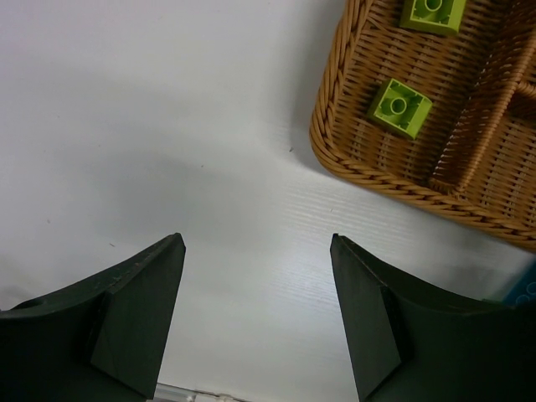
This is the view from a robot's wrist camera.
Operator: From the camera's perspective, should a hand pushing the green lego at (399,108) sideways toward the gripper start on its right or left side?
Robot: Right.
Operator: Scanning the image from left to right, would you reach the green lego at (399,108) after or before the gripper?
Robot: After.
